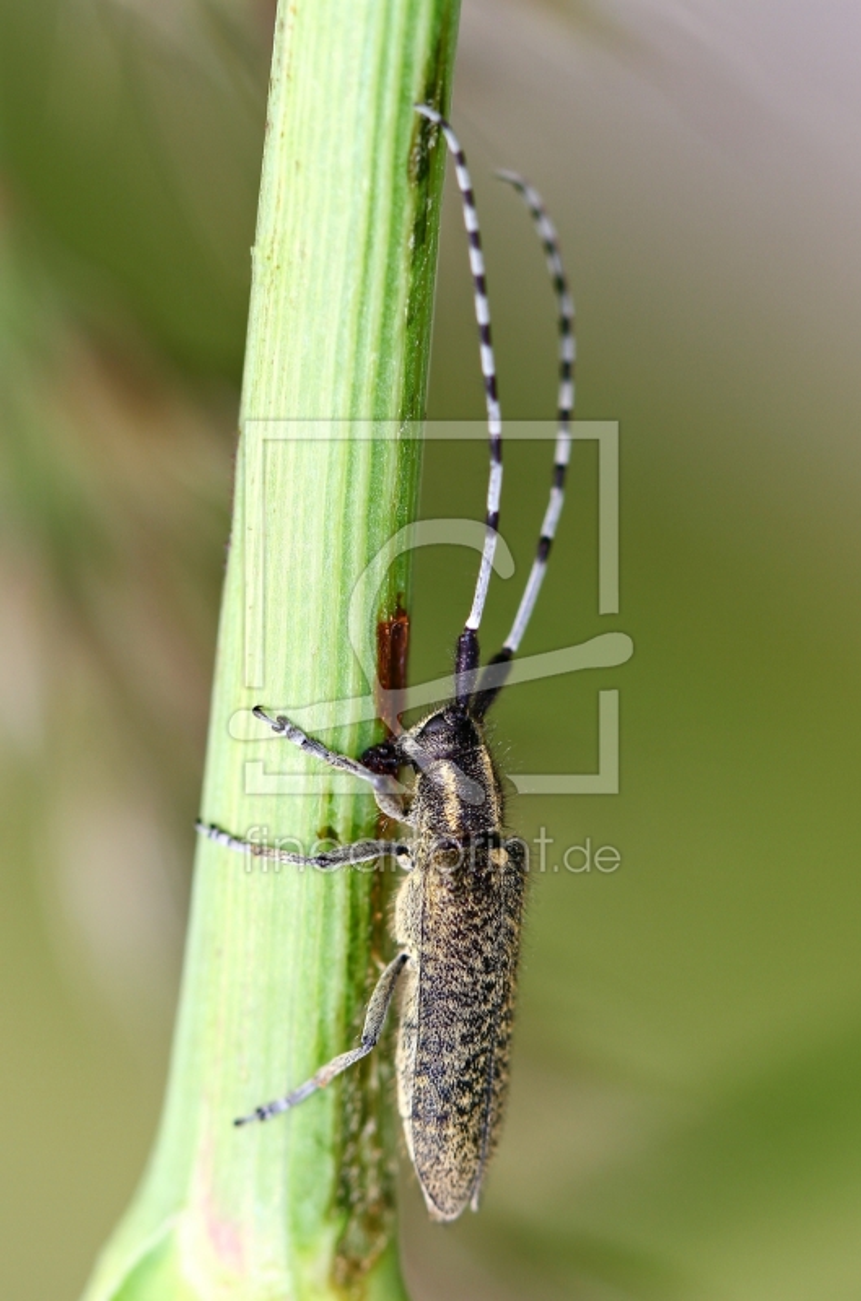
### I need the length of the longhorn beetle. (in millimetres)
My estimate is 31 mm.

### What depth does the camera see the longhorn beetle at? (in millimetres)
I'd say 50 mm.

